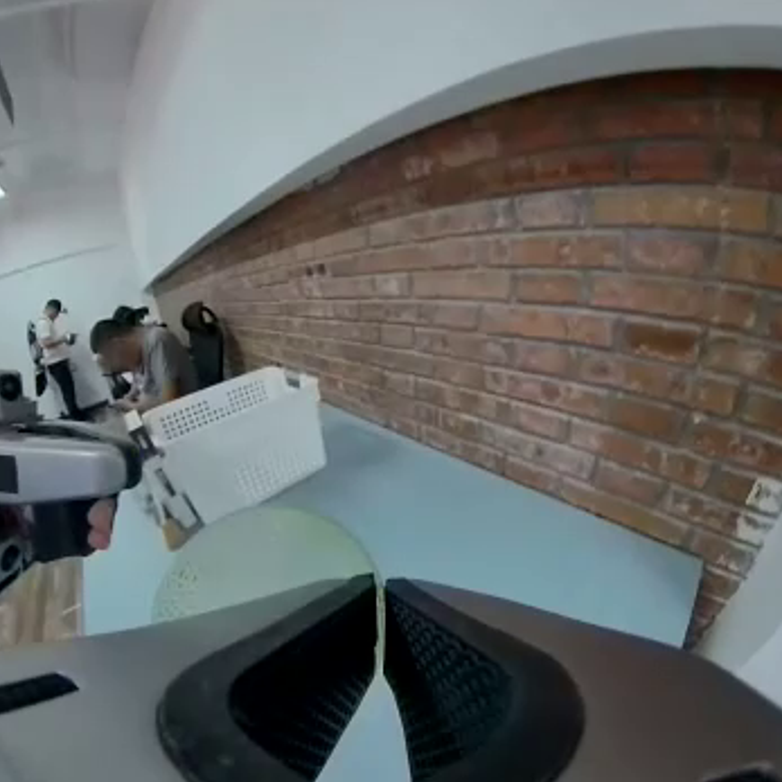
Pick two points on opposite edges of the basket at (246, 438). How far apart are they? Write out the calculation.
True size ~ 32.2 cm
Opposite edges: (168, 471), (316, 411)
Size in the image = sqrt((316 - 168)**2 + (471 - 411)**2) = 160 px
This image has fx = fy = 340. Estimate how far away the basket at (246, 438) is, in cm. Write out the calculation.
Distance = focal length * true size / size in the image = 340 * 32.2 / 160 = 68.4 cm
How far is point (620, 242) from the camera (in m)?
0.381
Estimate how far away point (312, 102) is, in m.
0.517
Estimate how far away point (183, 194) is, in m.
1.275
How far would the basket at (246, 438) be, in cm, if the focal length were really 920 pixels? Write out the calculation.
Distance = focal length * true size / size in the image = 920 * 32.2 / 160 = 185.2 cm
